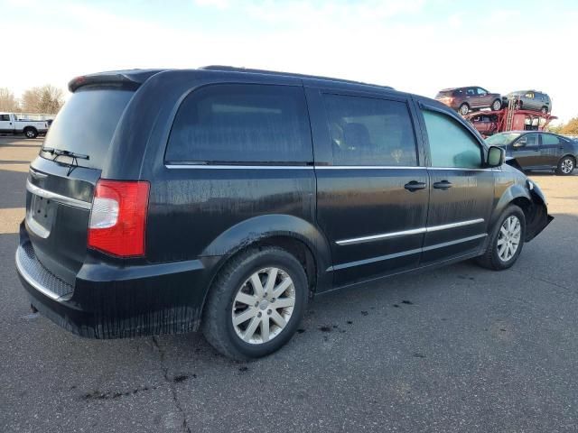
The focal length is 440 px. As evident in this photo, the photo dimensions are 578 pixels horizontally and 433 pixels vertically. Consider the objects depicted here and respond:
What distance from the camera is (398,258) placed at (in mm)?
3584

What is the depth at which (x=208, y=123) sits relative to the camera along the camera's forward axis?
8.22 feet

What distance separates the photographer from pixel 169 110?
2367mm

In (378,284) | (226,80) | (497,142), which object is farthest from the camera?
(497,142)

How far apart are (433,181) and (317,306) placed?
144 cm

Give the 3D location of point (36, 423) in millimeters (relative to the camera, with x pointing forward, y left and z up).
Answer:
(2164, 1245, -1022)

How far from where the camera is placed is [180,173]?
234 centimetres

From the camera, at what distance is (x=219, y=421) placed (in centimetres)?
224

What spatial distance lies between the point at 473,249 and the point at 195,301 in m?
3.03

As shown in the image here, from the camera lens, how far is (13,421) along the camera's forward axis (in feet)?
7.13

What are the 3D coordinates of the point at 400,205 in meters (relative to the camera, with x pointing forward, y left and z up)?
(3.44, -0.88, 0.09)

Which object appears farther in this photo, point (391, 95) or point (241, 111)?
point (391, 95)

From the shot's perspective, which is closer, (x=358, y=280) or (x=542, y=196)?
(x=358, y=280)

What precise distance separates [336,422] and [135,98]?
2005 mm

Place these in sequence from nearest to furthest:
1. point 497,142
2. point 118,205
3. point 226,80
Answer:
point 118,205 → point 226,80 → point 497,142

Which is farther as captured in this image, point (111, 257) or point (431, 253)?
point (431, 253)

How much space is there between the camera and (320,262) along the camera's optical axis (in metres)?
3.04

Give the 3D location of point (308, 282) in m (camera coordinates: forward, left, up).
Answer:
(3.11, -0.14, -0.47)

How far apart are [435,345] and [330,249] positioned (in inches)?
39.6

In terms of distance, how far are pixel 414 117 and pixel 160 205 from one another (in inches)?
92.0

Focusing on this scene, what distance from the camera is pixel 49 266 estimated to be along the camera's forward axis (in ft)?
8.48

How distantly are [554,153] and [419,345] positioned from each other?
47.9ft

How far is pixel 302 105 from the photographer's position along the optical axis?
2936mm
